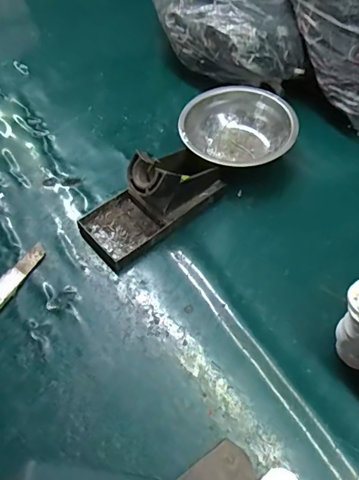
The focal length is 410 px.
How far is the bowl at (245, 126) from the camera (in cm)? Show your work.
Opposite edges: (177, 127), (299, 127)
Physical span ≈ 14.3 cm
Apparent span = 299 - 177 = 122 px
Distance = focal length * physical span / apparent span = 410 * 14.3 / 122 = 48.1 cm
